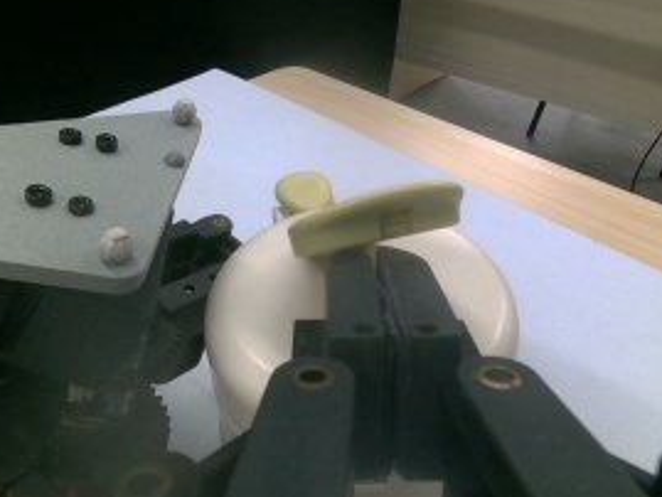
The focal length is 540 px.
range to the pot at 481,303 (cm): 12.1
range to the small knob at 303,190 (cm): 17.2
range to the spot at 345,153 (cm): 40.5
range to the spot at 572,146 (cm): 172.8
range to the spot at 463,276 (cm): 12.3
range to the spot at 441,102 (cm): 200.4
